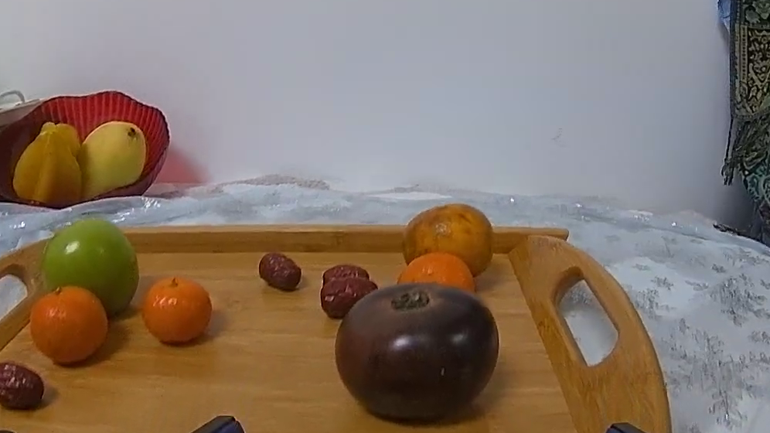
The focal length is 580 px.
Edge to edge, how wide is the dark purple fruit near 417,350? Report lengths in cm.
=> Roughly 6.4cm
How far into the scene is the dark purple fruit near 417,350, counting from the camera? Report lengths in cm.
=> Roughly 20.7cm
